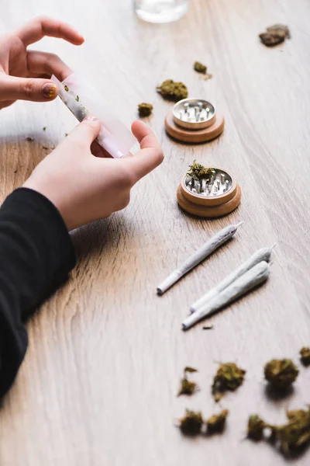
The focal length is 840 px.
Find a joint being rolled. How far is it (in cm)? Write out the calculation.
Position in the image: (95, 106)
Endpoints: (53, 75), (129, 151)
Size in the image = √((129 - 53)² + (151 - 75)²) = 107 px
Actual size ≈ 9.7 cm
Depth = focal length · actual size / size in the image = 840 · 9.7 / 107 = 76.1 cm
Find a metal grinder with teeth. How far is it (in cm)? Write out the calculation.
Position in the image: (209, 194)
Endpoints: (177, 196), (240, 192)
Size in the image = √((240 - 177)² + (196 - 192)²) = 63 px
Actual size ≈ 5.5 cm
Depth = focal length · actual size / size in the image = 840 · 5.5 / 63 = 73.3 cm
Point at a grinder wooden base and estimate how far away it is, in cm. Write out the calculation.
Position in the image: (208, 207)
Endpoints: (178, 203), (239, 203)
Size in the image = 239 - 178 = 61 px
Actual size ≈ 5.2 cm
Depth = focal length · actual size / size in the image = 840 · 5.2 / 61 = 71.6 cm
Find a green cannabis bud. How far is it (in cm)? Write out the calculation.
Position in the image: (227, 380)
Endpoints: (213, 397), (237, 366)
Size in the image = √((237 - 213)² + (397 - 366)²) = 39 px
Actual size ≈ 2.8 cm
Depth = focal length · actual size / size in the image = 840 · 2.8 / 39 = 60.3 cm
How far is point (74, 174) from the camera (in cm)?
68.6
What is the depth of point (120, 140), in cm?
73.5
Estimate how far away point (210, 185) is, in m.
0.735
